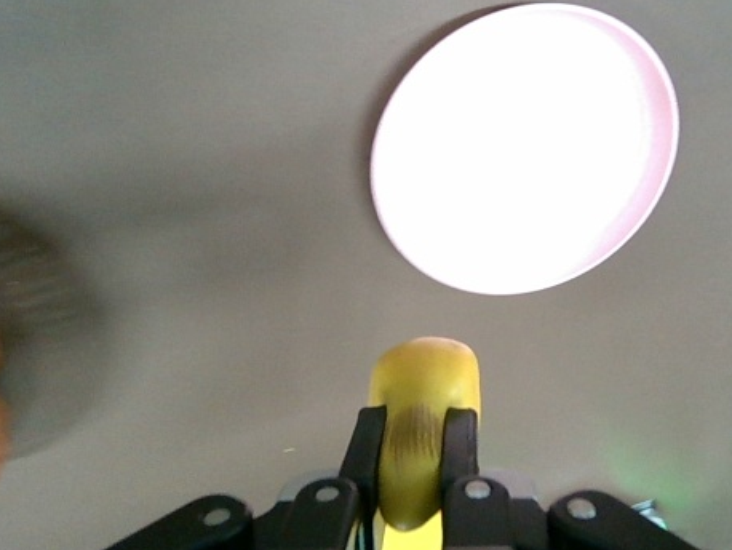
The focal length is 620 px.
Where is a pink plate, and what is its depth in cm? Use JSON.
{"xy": [525, 147], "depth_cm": 39.8}
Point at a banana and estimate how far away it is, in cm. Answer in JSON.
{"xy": [417, 427], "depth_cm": 14.0}
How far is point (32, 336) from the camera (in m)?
0.40
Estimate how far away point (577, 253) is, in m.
0.44
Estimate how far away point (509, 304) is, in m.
0.47
